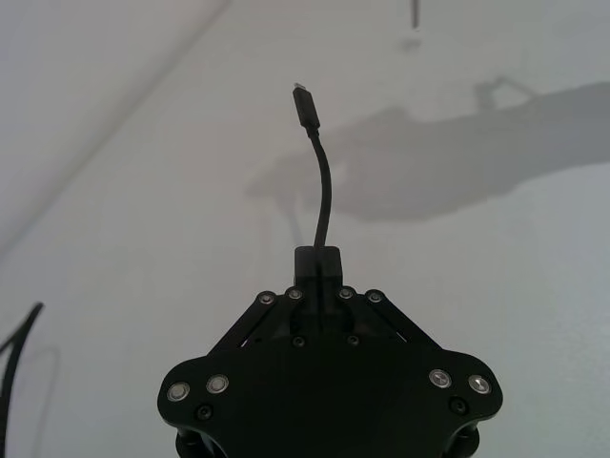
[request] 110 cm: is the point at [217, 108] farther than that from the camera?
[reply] no
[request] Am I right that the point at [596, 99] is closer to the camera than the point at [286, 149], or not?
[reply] yes
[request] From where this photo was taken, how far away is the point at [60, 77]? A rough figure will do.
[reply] 44 cm
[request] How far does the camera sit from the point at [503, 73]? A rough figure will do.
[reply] 34 cm
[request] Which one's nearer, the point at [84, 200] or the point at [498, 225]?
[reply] the point at [498, 225]
